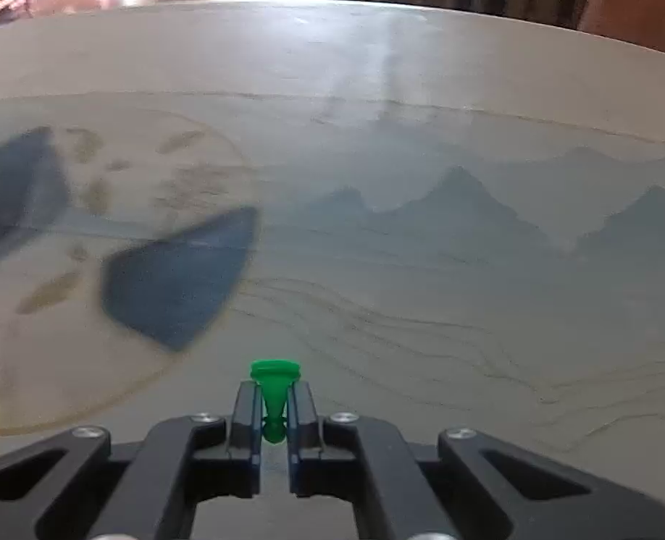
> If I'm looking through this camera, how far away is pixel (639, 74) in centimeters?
Depth: 39.3 centimetres.
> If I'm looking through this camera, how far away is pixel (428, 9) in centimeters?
Depth: 45.8 centimetres.
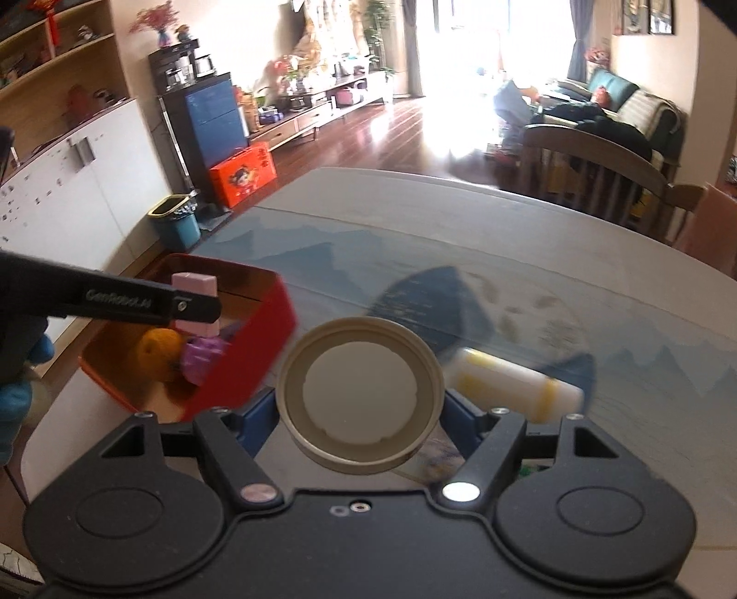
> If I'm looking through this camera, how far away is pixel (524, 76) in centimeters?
Depth: 316.2 centimetres.
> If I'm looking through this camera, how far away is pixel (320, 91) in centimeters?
Depth: 277.3 centimetres.
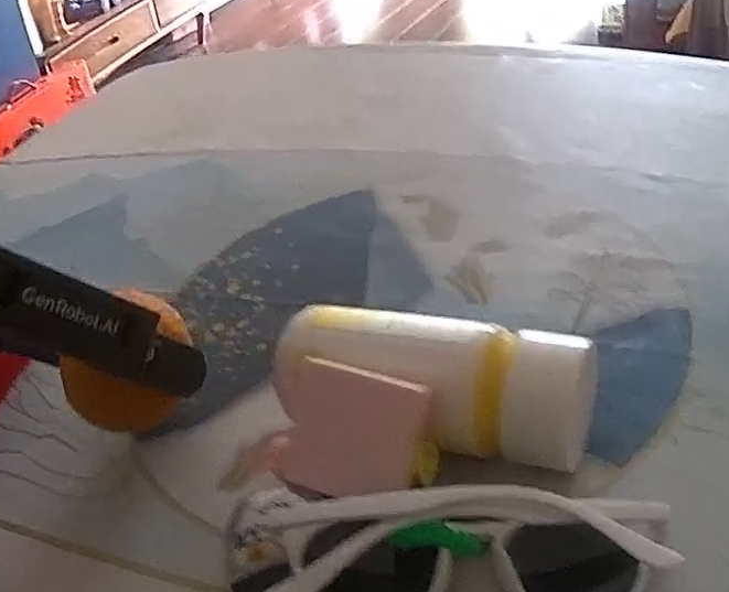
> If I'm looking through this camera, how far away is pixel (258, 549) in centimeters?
Depth: 24.8 centimetres.
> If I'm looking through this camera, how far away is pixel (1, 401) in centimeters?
Depth: 37.0 centimetres.
